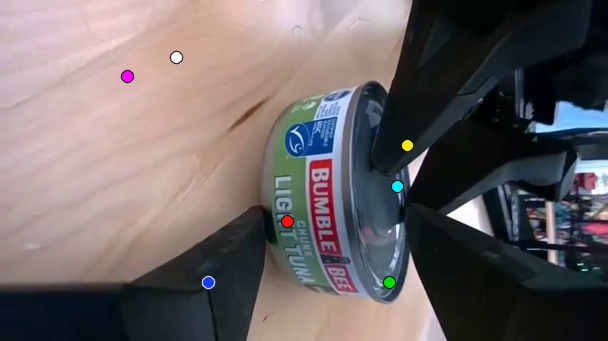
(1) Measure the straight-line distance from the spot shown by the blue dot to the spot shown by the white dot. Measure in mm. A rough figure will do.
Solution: 64mm
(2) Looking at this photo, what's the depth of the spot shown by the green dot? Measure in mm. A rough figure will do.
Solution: 117mm
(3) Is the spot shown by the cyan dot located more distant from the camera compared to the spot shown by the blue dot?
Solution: yes
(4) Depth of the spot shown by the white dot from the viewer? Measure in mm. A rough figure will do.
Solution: 88mm
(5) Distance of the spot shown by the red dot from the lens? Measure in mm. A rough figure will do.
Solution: 101mm
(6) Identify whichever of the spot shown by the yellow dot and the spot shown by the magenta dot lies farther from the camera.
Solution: the spot shown by the yellow dot
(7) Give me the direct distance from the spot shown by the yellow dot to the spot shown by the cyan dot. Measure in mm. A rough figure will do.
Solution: 33mm
